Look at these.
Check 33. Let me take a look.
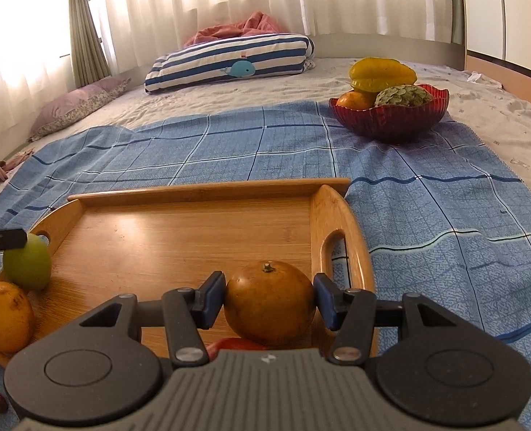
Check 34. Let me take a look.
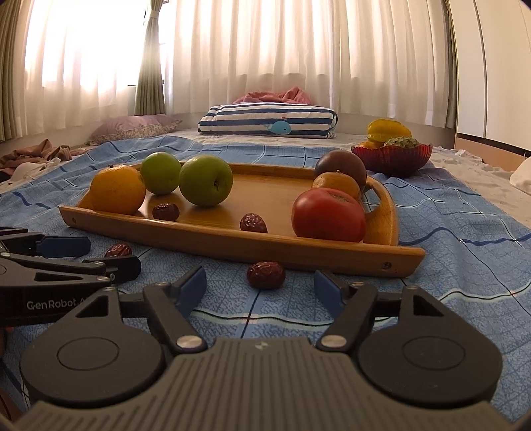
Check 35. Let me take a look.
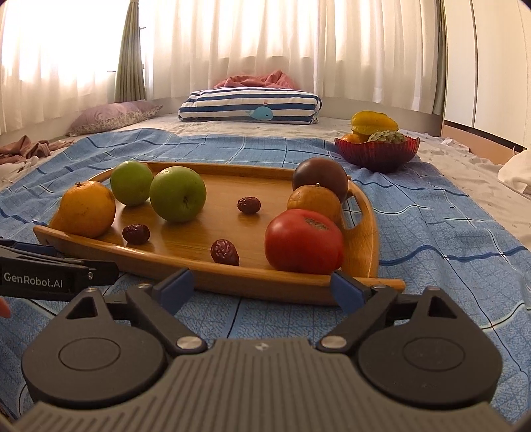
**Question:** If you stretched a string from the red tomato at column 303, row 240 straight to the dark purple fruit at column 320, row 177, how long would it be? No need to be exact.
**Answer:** 106 mm

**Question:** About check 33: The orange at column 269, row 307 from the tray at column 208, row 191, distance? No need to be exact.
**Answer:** 191 mm

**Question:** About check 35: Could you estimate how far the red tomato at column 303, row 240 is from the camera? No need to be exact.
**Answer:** 175 mm

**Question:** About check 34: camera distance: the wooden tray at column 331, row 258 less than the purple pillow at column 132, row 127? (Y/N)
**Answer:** Y

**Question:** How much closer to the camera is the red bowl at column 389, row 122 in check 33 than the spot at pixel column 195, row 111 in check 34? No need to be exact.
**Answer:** 1380 mm

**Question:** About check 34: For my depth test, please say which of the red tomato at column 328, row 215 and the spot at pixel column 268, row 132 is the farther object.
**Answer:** the spot at pixel column 268, row 132

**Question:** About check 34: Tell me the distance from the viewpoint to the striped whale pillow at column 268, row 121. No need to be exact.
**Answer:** 1135 mm

